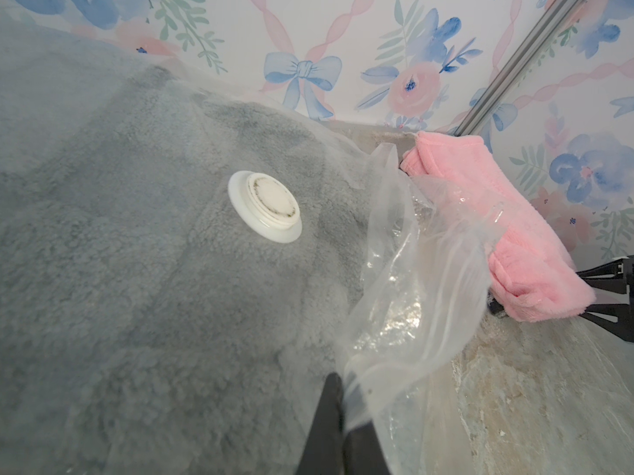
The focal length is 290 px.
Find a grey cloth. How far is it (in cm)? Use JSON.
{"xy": [133, 331], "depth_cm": 12.3}
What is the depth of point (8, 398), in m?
0.101
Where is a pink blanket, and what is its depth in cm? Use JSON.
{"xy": [538, 287], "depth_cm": 40.0}
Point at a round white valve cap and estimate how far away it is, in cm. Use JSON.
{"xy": [263, 201], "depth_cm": 19.1}
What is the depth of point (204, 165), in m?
0.195
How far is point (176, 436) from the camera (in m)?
0.111
